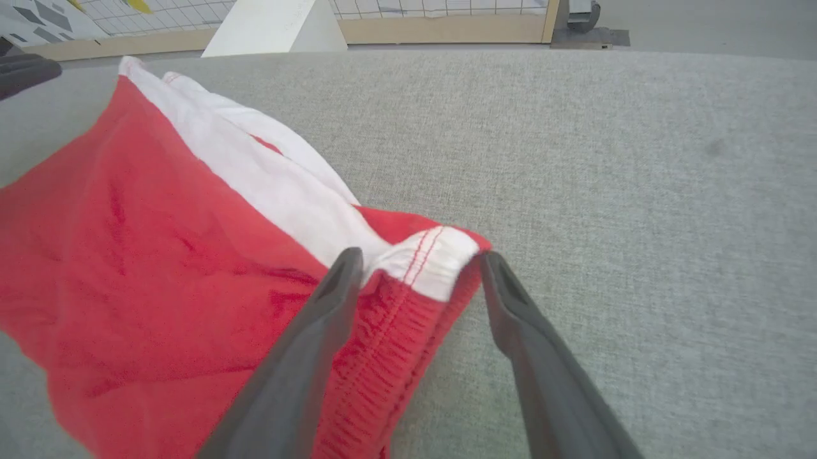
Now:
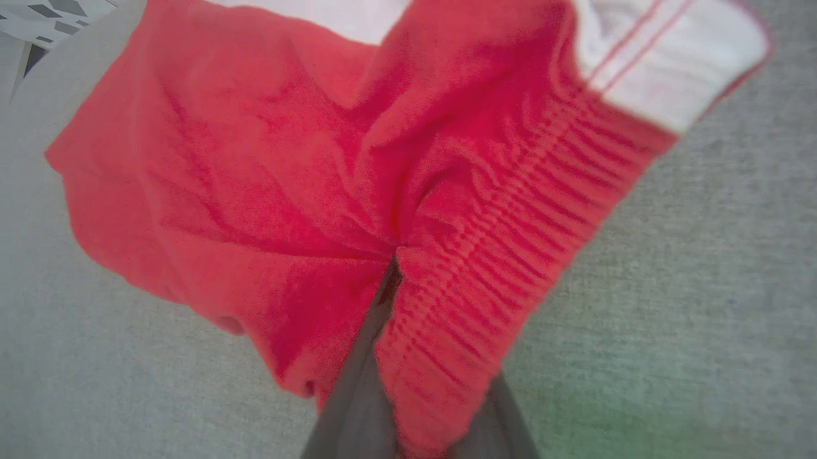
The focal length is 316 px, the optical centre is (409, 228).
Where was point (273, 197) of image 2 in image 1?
[170, 316]
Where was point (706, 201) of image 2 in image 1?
[464, 388]
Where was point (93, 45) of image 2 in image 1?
[63, 102]
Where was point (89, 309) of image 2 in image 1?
out of view
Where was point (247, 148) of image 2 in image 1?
[163, 266]
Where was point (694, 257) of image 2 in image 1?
[449, 428]
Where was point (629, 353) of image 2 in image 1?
out of view
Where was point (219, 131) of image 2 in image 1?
[145, 243]
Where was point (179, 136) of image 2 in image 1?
[110, 237]
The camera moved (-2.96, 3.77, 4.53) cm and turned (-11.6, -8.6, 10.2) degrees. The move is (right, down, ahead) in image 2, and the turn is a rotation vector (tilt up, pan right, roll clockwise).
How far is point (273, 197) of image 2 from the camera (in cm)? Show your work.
In image 1: (170, 316)
Lens distortion: small
Without the rotation = (170, 316) rotated by (11.6, 8.6, -10.2) degrees = (256, 277)
Disparity in y = 277 − 197 = 80 px
Pixels from centre = 277 − 228 = 49 px
Depth = (focal length × move down − pixels from centre × move ahead) ÷ disparity = (316 × 3.77 − 49 × 4.53) ÷ 80 = (1191.32 − 221.97) ÷ 80 = 969.35 ÷ 80 = 12.1 cm
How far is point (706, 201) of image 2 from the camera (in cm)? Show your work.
In image 1: (464, 388)
Lens distortion: small
Without the rotation = (464, 388) rotated by (11.6, 8.6, -10.2) degrees = (530, 304)
Disparity in x = 530 − 706 = -176 px
Pixels from centre = 530 − 409 = 121 px
Depth = (focal length × move right − pixels from centre × move ahead) ÷ disparity = (316 × (-2.96) − 121 × 4.53) ÷ (-176) = (-935.36 − 548.13) ÷ (-176) = -1483.49 ÷ (-176) = 8.4 cm
